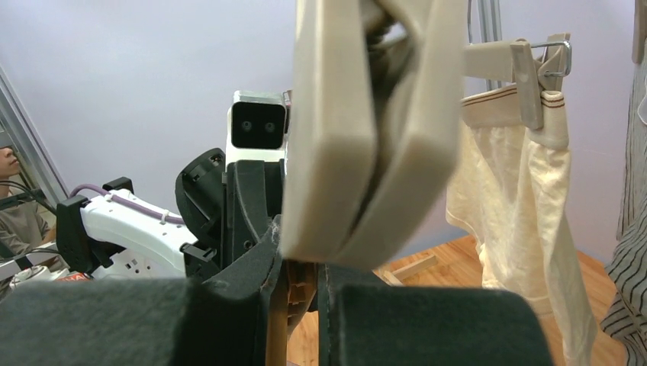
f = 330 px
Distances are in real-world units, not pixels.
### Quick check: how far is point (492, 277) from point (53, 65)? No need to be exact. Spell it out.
Eighty-four centimetres.

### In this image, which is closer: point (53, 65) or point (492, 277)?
Point (492, 277).

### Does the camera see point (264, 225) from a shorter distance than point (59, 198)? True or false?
True.

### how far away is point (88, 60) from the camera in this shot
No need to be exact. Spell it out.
Sixty-five centimetres.

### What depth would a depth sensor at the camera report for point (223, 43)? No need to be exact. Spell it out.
Sixty-eight centimetres.

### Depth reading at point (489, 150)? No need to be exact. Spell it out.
Thirty-two centimetres.

